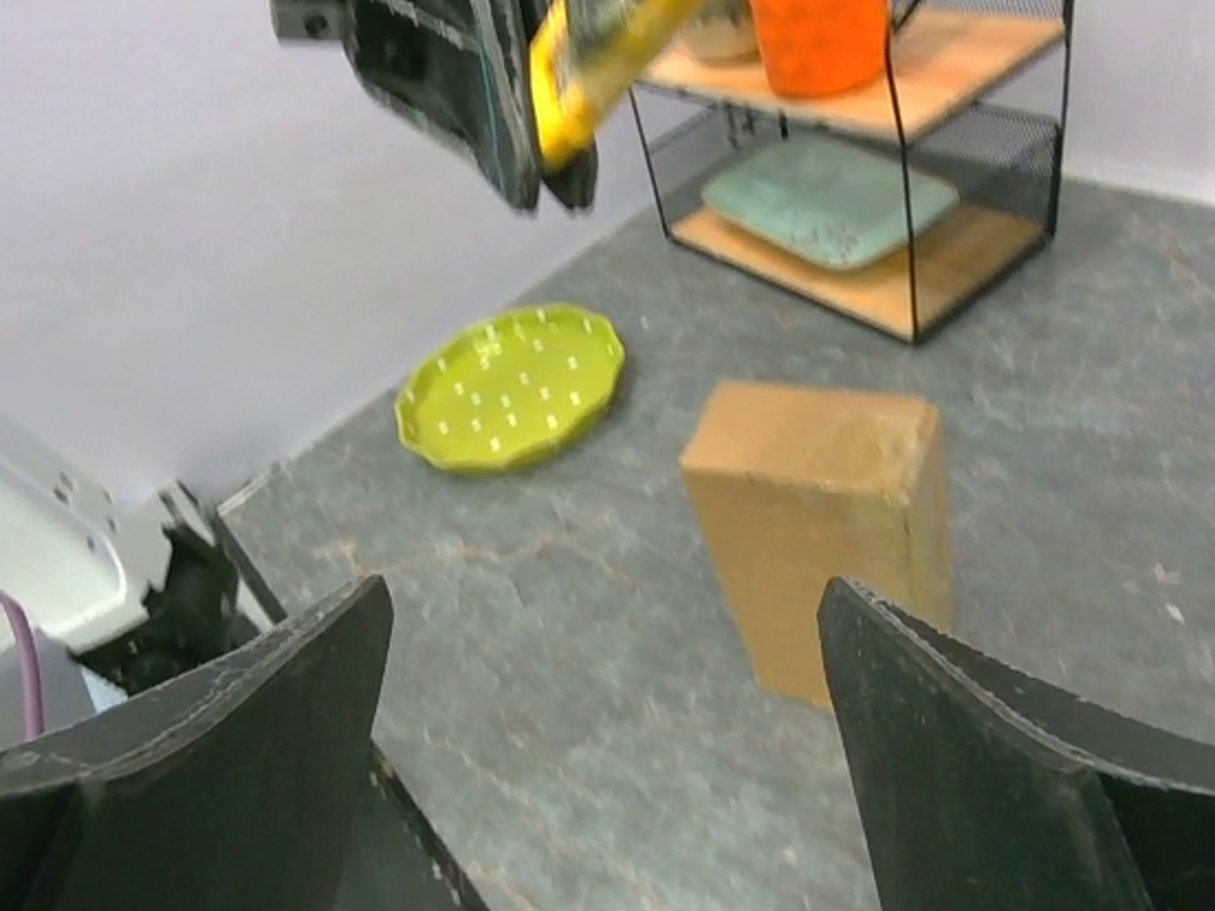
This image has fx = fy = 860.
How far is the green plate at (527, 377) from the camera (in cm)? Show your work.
True span ≈ 19.4 cm
Edges: (399, 437), (621, 346)
Apparent span = √((621 − 399)² + (437 − 346)²) = 240 px
Depth = focal length × true span / apparent span = 860 × 19.4 / 240 = 69.5 cm
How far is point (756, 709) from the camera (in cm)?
46.9
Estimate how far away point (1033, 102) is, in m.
0.629
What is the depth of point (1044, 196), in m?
0.648
